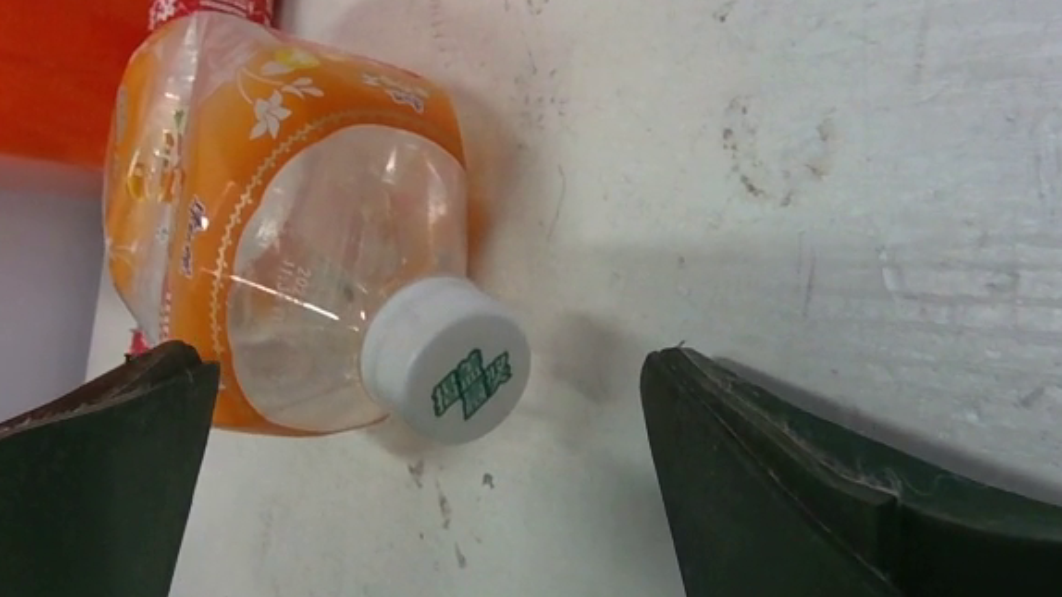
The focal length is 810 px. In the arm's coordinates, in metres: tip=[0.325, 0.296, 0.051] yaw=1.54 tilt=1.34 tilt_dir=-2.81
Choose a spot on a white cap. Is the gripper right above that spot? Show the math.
White cap: at (446, 352)
Spot straight below the gripper: (427, 357)
Gap right in the image: about 0.004 m
Gap up in the image: about 0.001 m
Image right, in the arm's axes = (cos(yaw), sin(yaw)) = (cos(1.54), sin(1.54)) = (0.031, 1.000)
Image up, in the arm's axes = (-sin(yaw), cos(yaw)) = (-1.000, 0.031)
Move = gap right * image right + gap up * image up = 0.004 * (0.031, 1.000) + 0.001 * (-1.000, 0.031) = (-0.001, 0.004) m
Target = tip + move = (0.325, 0.296) + (-0.001, 0.004) = (0.324, 0.300) m
Distance to move = sqrt((-0.001)^2 + 0.004^2) = 0.004 m
Lined up (within 0.02 m)? 0.004 < 0.02, so yes
